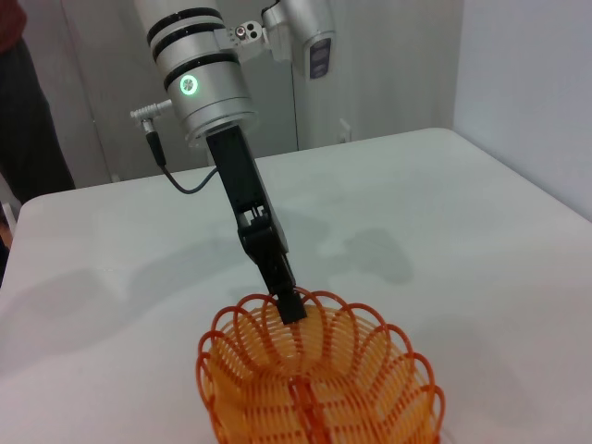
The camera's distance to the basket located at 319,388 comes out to 0.40 m.
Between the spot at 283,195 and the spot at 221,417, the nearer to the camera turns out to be the spot at 221,417.
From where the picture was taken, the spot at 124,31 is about 1.55 m away.
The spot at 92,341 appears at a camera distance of 0.48 m.
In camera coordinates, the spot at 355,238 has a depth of 0.61 m.
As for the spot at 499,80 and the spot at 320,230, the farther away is the spot at 499,80.
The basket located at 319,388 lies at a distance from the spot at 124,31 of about 1.41 m.
